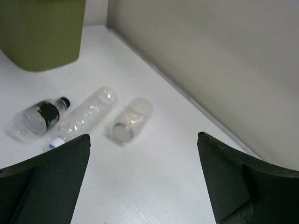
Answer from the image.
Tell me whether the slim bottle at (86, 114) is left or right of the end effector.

left

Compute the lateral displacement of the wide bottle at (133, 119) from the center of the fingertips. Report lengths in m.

left: 0.036 m

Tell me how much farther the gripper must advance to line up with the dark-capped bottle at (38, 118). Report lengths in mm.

about 157 mm

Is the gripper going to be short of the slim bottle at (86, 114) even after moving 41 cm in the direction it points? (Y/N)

N

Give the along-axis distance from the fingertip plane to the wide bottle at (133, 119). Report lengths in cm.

about 20.2 cm

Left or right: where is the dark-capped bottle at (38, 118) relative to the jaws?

left

